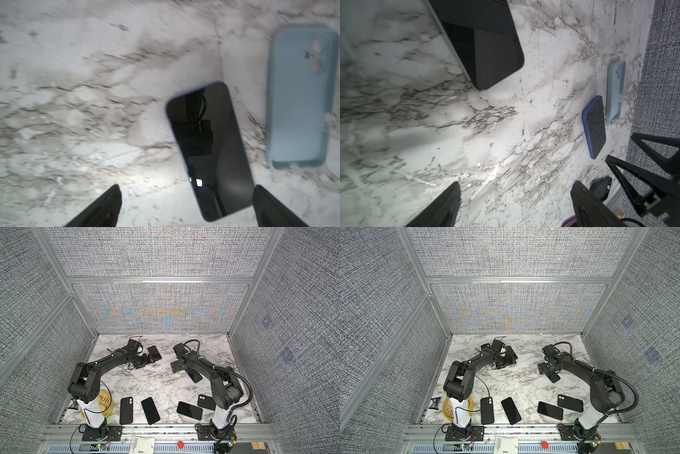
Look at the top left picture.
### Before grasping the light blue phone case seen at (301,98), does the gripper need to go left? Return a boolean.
False

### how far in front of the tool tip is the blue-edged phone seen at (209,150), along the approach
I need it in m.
About 0.059 meters.

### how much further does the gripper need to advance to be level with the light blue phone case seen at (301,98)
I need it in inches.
Approx. 3.6 inches.

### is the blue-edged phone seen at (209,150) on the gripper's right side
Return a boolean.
True

